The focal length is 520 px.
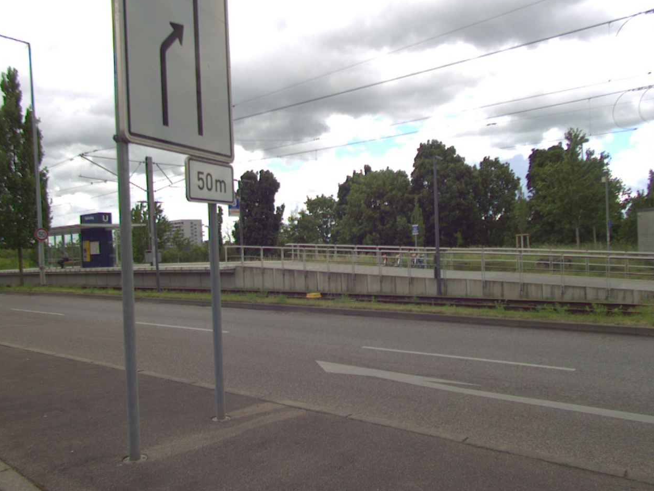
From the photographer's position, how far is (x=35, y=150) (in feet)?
84.3

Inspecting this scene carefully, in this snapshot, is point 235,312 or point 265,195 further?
point 265,195

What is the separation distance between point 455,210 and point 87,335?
120 ft

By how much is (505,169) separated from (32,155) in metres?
38.4

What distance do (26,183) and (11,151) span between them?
103 inches

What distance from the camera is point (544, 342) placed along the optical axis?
8328 millimetres

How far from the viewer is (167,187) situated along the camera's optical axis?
104 feet

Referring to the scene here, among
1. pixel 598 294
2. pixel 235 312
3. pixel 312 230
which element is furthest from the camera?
pixel 312 230

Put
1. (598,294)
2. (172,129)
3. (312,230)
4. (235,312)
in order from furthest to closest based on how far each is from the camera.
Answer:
1. (312,230)
2. (598,294)
3. (235,312)
4. (172,129)

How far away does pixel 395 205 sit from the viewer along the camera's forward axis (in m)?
44.3

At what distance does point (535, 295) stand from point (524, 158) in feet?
104

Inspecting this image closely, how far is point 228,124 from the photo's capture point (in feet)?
13.9

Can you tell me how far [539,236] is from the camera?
132 ft

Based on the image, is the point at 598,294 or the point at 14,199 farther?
the point at 14,199

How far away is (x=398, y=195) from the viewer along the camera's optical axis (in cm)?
4345

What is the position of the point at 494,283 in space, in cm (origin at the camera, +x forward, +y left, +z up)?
(1712, -544, -122)

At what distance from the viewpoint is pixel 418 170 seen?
143ft

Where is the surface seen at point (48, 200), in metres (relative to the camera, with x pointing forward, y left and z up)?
(26.01, 14.24, 2.21)

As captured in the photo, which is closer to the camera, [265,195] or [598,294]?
[598,294]

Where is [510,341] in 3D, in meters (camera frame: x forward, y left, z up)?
(8.49, -2.96, -1.51)

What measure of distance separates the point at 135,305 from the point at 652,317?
1383 centimetres

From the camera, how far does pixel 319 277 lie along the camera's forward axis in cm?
2119

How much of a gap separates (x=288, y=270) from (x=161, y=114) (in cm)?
1856
